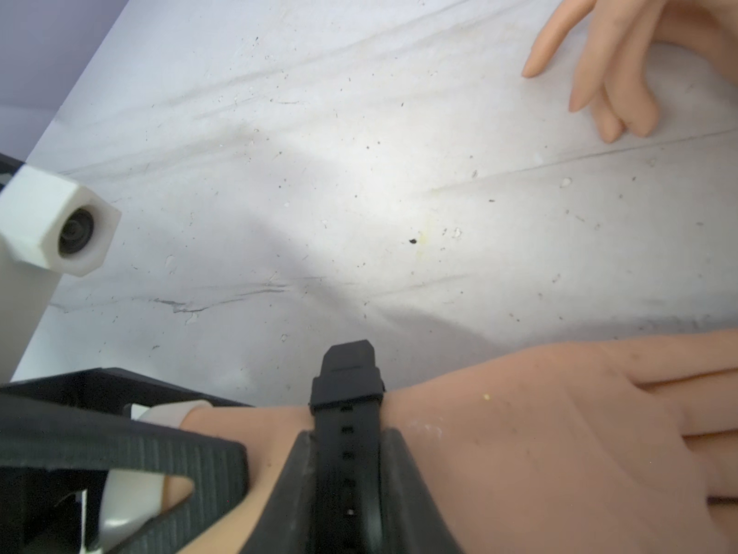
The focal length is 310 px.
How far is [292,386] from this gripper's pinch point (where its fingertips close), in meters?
0.084

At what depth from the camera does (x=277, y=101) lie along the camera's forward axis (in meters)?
0.238

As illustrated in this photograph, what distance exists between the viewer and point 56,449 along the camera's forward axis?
7.3 cm

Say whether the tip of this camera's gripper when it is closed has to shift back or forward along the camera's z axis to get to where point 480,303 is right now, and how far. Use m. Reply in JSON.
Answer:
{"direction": "forward", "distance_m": 0.057}

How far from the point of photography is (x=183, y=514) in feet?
0.278

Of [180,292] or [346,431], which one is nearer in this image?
[346,431]

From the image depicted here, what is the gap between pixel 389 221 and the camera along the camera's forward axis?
178 mm

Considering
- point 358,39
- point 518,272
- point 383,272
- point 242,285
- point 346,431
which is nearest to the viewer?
point 346,431

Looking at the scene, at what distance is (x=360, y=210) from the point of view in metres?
0.186

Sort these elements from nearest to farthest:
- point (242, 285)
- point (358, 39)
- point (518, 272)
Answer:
1. point (518, 272)
2. point (242, 285)
3. point (358, 39)

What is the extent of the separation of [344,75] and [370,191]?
9.7 cm

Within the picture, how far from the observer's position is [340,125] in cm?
21.0

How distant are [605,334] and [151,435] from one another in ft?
0.550

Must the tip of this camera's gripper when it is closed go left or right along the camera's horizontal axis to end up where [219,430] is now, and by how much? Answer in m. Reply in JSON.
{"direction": "left", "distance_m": 0.046}

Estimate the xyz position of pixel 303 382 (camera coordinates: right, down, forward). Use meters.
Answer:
(-0.037, 0.054, 0.170)

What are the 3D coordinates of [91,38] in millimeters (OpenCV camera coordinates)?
(-401, -321, 411)

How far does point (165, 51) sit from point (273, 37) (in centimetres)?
15.5

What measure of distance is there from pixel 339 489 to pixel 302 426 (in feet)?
0.077

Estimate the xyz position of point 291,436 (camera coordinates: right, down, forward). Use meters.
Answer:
(-0.026, 0.048, 0.100)

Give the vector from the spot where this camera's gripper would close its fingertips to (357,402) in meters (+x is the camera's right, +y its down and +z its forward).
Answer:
(0.002, -0.010, 0.009)

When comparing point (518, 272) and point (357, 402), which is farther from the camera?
point (518, 272)

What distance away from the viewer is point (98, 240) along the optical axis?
0.404ft

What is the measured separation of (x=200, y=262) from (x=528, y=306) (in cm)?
20.9

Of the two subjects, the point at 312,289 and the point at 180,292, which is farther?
the point at 180,292

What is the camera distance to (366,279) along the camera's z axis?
174 millimetres

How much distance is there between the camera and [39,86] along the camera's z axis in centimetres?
38.8

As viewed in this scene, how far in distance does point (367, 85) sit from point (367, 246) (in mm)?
113
